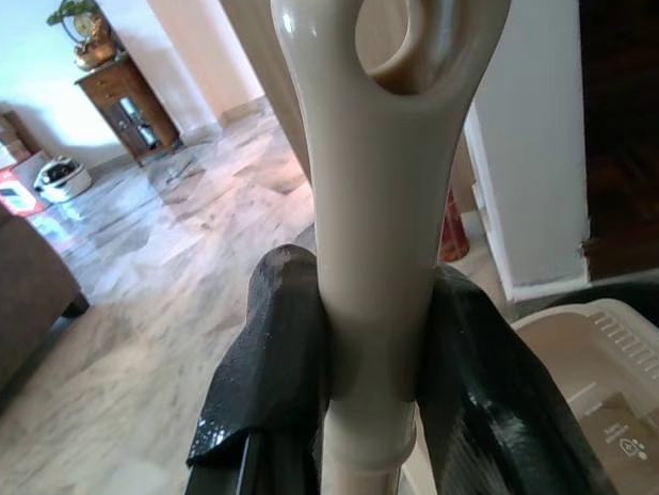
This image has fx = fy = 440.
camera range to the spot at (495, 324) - 0.071 m
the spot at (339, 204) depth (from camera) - 0.066 m
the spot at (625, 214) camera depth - 0.764 m
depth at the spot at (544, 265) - 0.807 m
